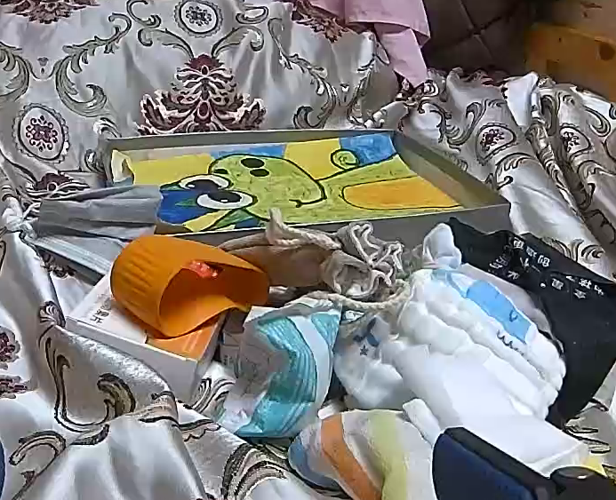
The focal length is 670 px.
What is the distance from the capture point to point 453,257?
1.296ft

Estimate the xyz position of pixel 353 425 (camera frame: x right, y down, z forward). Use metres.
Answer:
(0.022, 0.080, 0.298)

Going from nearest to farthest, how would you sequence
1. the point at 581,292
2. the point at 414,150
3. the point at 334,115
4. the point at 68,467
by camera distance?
the point at 68,467
the point at 581,292
the point at 414,150
the point at 334,115

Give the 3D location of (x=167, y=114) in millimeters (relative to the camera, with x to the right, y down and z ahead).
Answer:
(-165, -163, 771)

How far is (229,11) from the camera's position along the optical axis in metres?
0.86

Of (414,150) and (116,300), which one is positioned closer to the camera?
(116,300)

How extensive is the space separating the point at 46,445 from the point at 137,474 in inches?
2.66

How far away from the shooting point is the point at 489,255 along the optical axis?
42.5 cm

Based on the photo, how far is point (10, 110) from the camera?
2.187 feet

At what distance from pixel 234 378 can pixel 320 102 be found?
1.848 feet

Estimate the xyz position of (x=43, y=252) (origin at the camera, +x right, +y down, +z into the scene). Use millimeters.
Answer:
(-188, 1, 449)

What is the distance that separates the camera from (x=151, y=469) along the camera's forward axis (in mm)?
241

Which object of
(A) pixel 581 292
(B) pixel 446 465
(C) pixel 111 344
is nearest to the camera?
(B) pixel 446 465

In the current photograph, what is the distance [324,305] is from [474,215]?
28.6cm

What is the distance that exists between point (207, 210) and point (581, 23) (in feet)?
2.15

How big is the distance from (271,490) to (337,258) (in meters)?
0.13

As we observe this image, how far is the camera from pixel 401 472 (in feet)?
0.84

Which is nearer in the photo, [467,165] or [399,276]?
[399,276]

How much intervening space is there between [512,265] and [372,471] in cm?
19.7

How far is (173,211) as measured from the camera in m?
0.62

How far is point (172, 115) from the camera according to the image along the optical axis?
30.47 inches

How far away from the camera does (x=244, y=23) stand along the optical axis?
33.17 inches

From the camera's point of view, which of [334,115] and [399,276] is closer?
[399,276]
